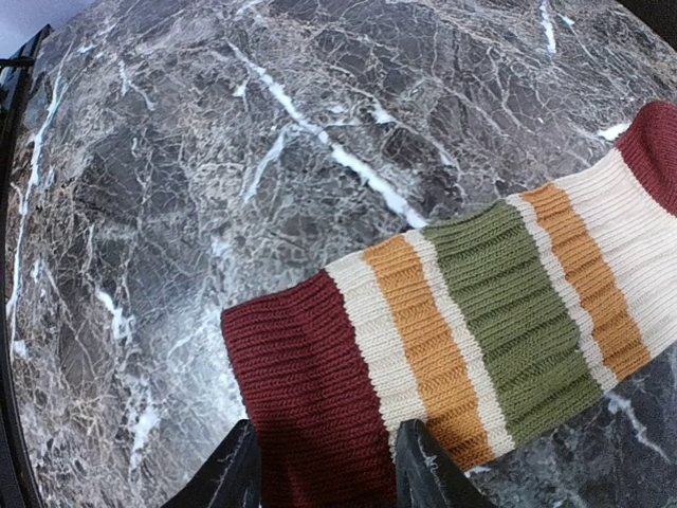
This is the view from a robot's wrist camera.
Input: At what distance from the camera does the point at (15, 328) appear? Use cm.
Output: 13.8
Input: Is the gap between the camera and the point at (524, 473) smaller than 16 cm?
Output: yes
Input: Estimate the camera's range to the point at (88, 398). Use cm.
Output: 11.9
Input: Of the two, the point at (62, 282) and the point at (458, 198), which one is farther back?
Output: point at (62, 282)
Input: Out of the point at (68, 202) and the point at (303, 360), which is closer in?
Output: point at (303, 360)
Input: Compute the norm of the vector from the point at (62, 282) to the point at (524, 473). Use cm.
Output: 20.2
